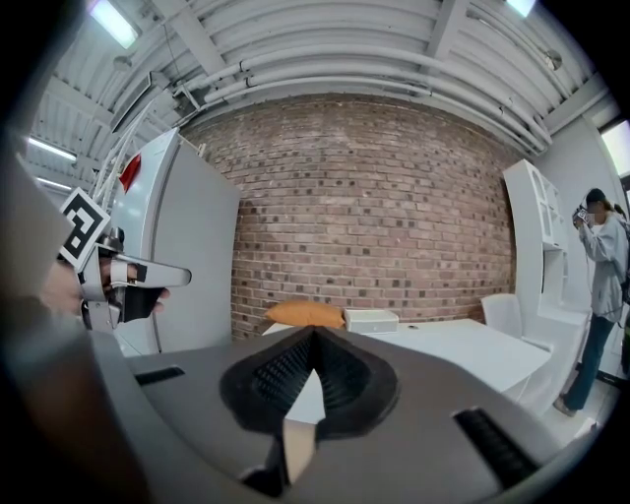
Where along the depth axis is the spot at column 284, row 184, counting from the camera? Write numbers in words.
nine hundred four millimetres
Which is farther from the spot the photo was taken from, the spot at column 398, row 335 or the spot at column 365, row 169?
the spot at column 365, row 169
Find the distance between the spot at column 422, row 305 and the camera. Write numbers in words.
seven hundred eighty-four millimetres
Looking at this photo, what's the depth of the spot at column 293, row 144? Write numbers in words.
nine hundred twenty millimetres
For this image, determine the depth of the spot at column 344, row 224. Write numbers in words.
eight hundred fifty-three millimetres
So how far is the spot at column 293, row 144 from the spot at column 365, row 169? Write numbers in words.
five hundred forty-one millimetres
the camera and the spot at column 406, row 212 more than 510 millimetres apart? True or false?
true
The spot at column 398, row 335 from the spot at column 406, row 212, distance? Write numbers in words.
seven hundred millimetres
